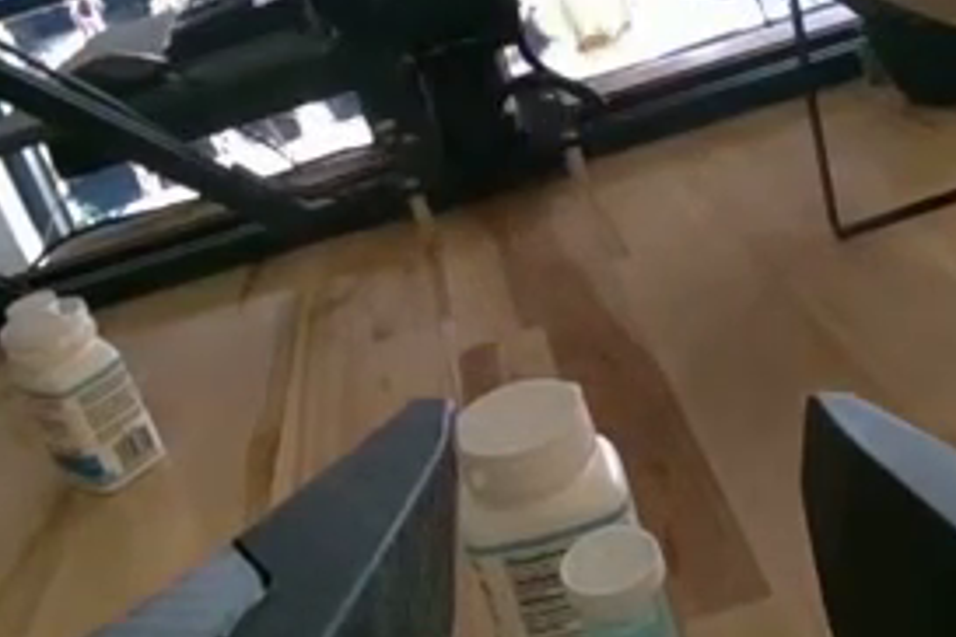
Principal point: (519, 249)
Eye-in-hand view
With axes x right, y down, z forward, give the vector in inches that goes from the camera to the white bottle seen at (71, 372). (-8.1, 2.1, 19.8)
